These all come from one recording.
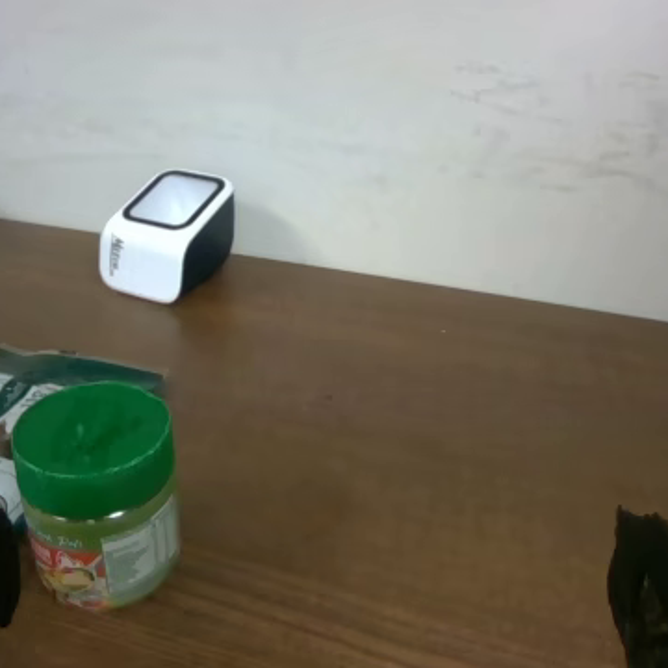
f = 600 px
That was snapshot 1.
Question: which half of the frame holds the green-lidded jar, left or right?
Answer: left

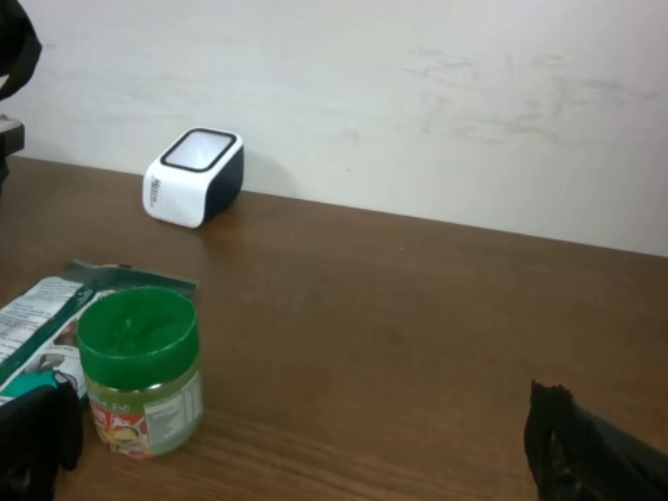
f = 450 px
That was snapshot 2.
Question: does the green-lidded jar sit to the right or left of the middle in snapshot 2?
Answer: left

